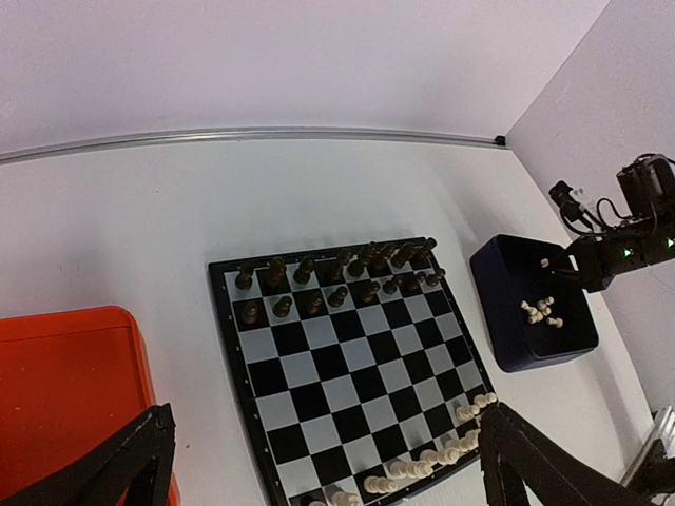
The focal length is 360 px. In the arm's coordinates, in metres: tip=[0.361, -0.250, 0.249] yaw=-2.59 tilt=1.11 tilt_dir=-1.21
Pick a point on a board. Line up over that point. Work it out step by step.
Board: pixel (350, 389)
Spot straight below the gripper: (232, 456)
Error right in the image ≈ 0.105 m
Error up in the image ≈ 0.071 m
Image right, in the arm's axes = (cos(yaw), sin(yaw)) = (cos(-2.59), sin(-2.59)) = (-0.852, -0.524)
Image up, in the arm's axes = (-sin(yaw), cos(yaw)) = (0.524, -0.852)
Move = error right × image right + error up × image up = 0.105 × (-0.852, -0.524) + 0.071 × (0.524, -0.852) = (-0.052, -0.116) m
Goal = tip + move = (0.361, -0.250) + (-0.052, -0.116) = (0.309, -0.366) m
Distance to move = √((-0.052)² + (-0.116)²) = 0.127 m
Lined up before moving (within 0.02 m)? 0.127 ≥ 0.02, so no
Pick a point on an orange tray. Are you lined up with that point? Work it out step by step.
Orange tray: pixel (76, 382)
Spot straight below the gripper: (232, 456)
Error right in the image ≈ -0.153 m
Error up in the image ≈ 0.039 m
Image right, in the arm's axes = (cos(yaw), sin(yaw)) = (cos(-2.59), sin(-2.59)) = (-0.852, -0.524)
Image up, in the arm's axes = (-sin(yaw), cos(yaw)) = (0.524, -0.852)
Move = error right × image right + error up × image up = -0.153 × (-0.852, -0.524) + 0.039 × (0.524, -0.852) = (0.151, 0.047) m
Goal = tip + move = (0.361, -0.250) + (0.151, 0.047) = (0.512, -0.203) m
Distance to move = √(0.151² + 0.047²) = 0.158 m
Lined up (within 0.02 m)? 0.158 ≥ 0.02, so no
